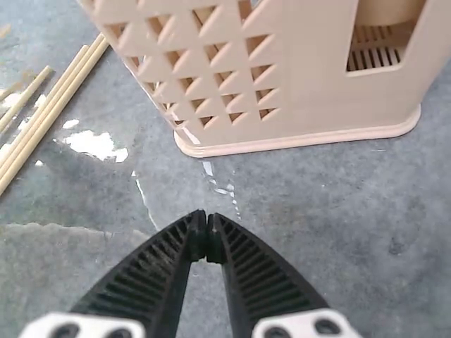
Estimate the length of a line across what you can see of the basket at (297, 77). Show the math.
Real span ≈ 13.0 cm
Edges: (136, 78), (434, 78)
Span in the image = 434 - 136 = 298 px
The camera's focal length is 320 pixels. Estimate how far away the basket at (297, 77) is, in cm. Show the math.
Distance from the camera = focal length * real span / span in the image = 320 * 13.0 / 298 = 14.0 cm
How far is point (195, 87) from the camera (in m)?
0.14
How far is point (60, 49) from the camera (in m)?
0.27
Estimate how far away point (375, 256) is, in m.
0.16
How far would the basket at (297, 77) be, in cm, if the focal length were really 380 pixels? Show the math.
Distance from the camera = focal length * real span / span in the image = 380 * 13.0 / 298 = 16.6 cm
